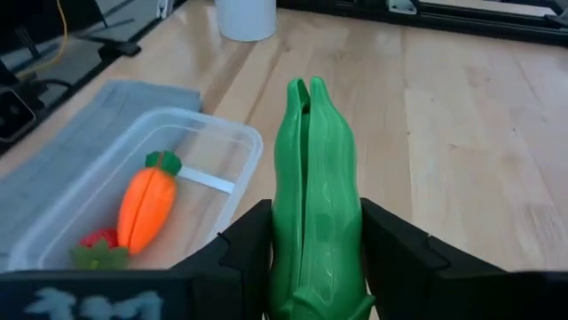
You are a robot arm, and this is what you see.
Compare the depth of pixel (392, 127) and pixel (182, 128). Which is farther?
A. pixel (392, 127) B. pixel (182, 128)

A

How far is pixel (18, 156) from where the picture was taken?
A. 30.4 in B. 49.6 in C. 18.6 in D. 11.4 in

D

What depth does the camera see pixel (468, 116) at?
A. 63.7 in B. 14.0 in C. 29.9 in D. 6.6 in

B

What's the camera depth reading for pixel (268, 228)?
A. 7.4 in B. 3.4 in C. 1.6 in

B

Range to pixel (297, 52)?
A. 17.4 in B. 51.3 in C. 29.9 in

A

